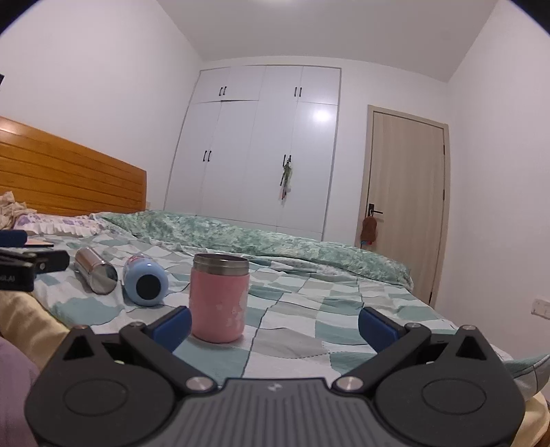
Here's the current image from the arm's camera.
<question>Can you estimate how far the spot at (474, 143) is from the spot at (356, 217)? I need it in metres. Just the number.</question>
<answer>1.36</answer>
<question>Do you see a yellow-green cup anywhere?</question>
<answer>Nope.</answer>
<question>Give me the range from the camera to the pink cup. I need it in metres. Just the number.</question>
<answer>0.31</answer>
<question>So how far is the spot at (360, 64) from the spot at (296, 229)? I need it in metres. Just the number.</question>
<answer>2.04</answer>
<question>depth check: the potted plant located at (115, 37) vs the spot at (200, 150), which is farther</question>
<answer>Not in view.</answer>
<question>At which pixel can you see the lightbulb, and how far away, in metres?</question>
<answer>Not in frame.</answer>
